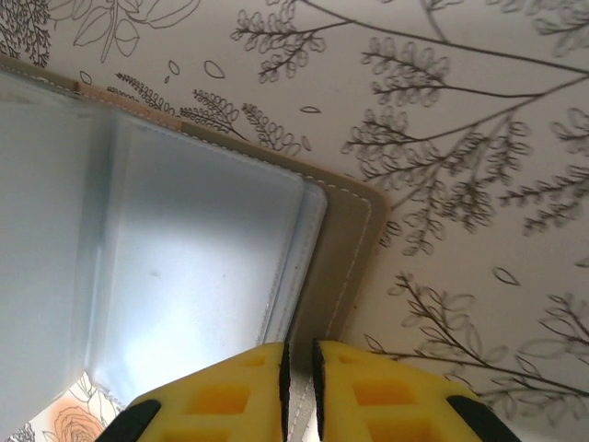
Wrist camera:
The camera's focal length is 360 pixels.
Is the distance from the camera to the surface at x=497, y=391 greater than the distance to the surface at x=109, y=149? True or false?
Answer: False.
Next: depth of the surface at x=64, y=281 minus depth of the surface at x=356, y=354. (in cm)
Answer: 2.8
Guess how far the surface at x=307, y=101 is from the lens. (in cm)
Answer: 8.7
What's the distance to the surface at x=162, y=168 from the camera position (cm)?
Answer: 10.2
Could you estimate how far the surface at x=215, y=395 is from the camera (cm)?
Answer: 7.1
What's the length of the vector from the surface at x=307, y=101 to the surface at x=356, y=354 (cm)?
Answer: 6.0
